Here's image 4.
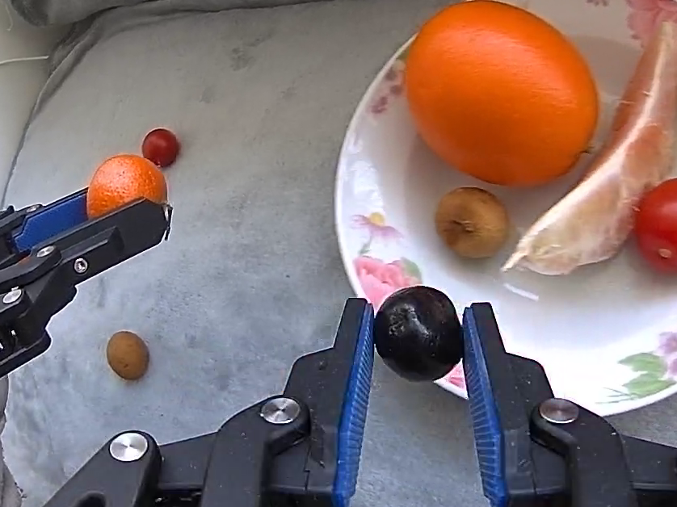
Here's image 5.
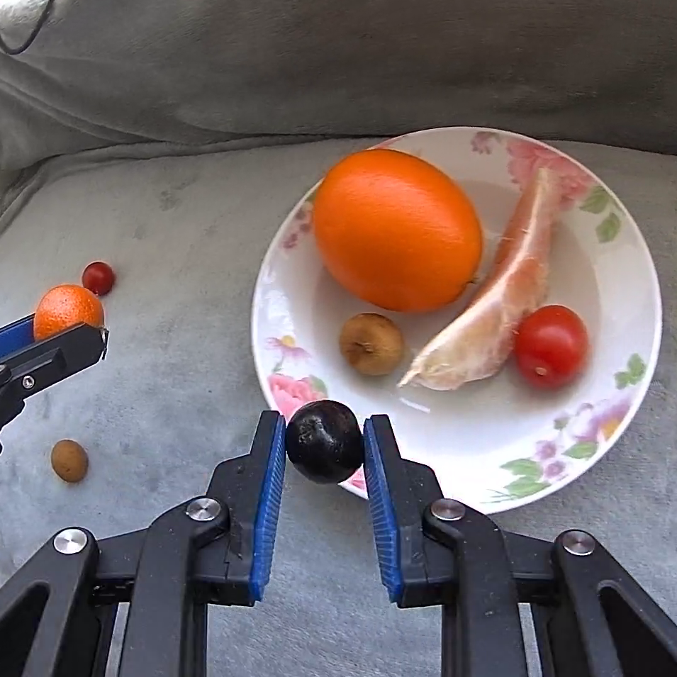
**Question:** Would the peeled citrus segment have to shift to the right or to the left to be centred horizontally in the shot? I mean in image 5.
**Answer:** left

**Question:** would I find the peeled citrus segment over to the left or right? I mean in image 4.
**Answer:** right

